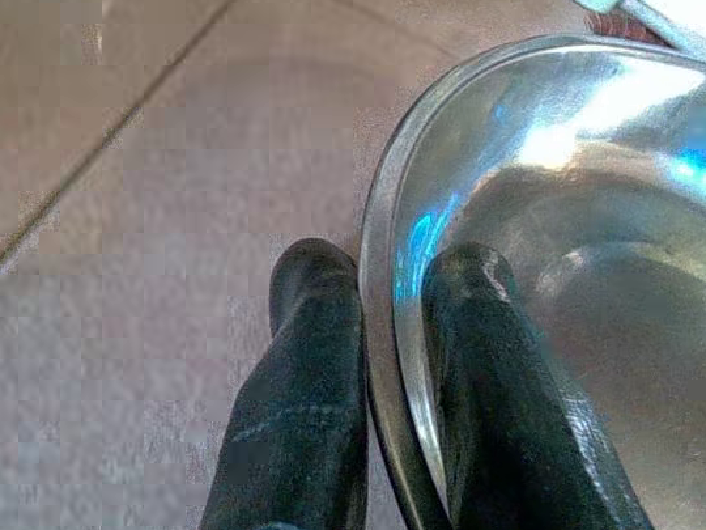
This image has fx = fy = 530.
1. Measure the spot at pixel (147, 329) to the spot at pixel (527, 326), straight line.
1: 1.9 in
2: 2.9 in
2
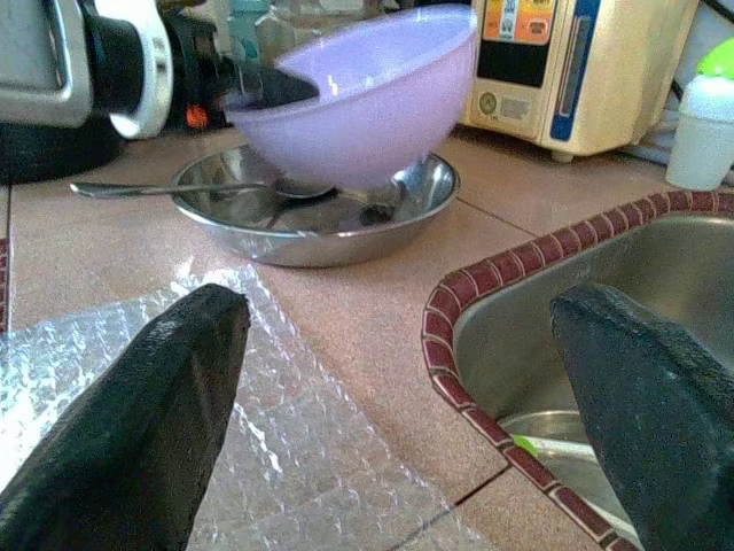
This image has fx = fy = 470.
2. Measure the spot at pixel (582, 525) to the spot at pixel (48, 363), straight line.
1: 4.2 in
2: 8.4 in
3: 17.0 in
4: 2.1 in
2
